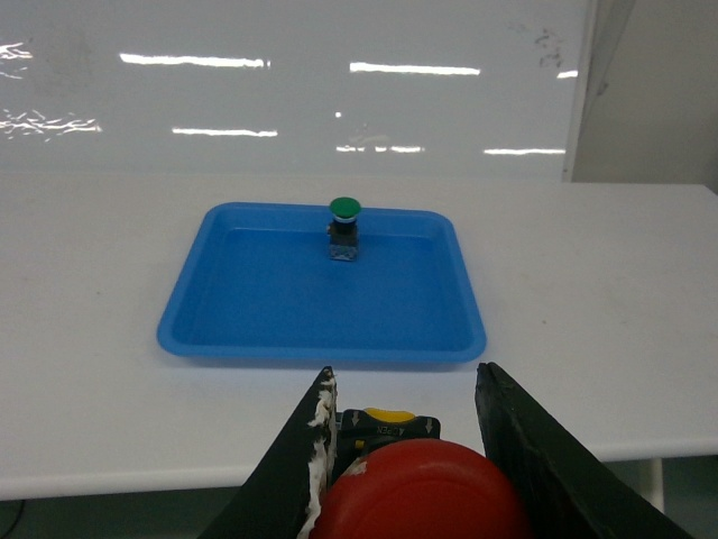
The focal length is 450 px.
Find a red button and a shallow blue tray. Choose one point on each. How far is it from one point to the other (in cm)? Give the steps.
Red button: at (416, 491), depth: about 7.1 cm
Shallow blue tray: at (270, 338), depth: about 47.6 cm
Gap across the image: about 11.5 cm
Depth gap = 47.6 - 7.1 = 40.5 cm
Total distance = sqrt(gap across the image^2 + depth gap^2) = sqrt(11.5^2 + 40.5^2) = 42.1 cm
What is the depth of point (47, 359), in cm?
44.9
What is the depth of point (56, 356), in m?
0.45
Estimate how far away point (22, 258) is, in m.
0.56
